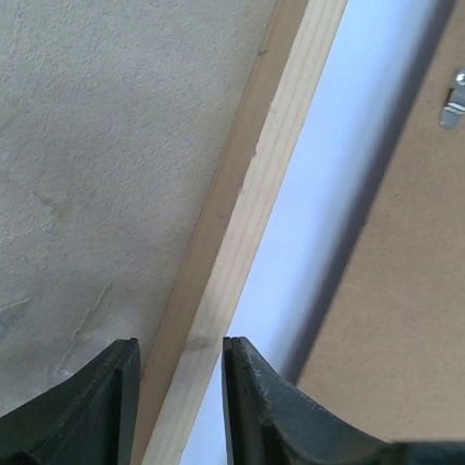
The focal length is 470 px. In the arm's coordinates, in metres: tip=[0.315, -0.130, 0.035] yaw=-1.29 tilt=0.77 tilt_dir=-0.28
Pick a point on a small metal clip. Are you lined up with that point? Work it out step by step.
Small metal clip: pixel (456, 109)
Where the gripper would land, going straight down: (154, 326)
Gap right in the picture ~ 0.134 m
Gap up in the picture ~ 0.081 m
Picture right, in the arm's axes = (cos(yaw), sin(yaw)) = (cos(-1.29), sin(-1.29)) = (0.277, -0.961)
Picture up, in the arm's axes = (-sin(yaw), cos(yaw)) = (0.961, 0.277)
Move = gap right * picture right + gap up * picture up = 0.134 * (0.277, -0.961) + 0.081 * (0.961, 0.277) = (0.115, -0.106) m
Goal = tip + move = (0.315, -0.130) + (0.115, -0.106) = (0.430, -0.236) m
Length of the move = sqrt(0.115**2 + (-0.106)**2) = 0.156 m
Lined up (within 0.02 m)? 0.156 >= 0.02, so no
